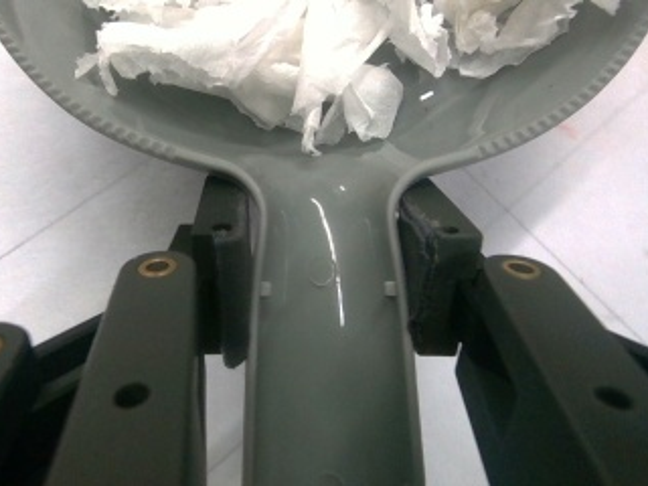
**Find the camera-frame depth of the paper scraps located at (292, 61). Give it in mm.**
Around 111 mm.

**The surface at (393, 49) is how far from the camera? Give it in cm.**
That's 12.2 cm.

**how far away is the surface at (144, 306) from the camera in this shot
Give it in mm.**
About 63 mm from the camera.

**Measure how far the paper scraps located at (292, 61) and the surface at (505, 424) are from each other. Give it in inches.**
Approximately 3.6 in.

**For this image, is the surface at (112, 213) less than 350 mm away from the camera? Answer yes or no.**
Yes.

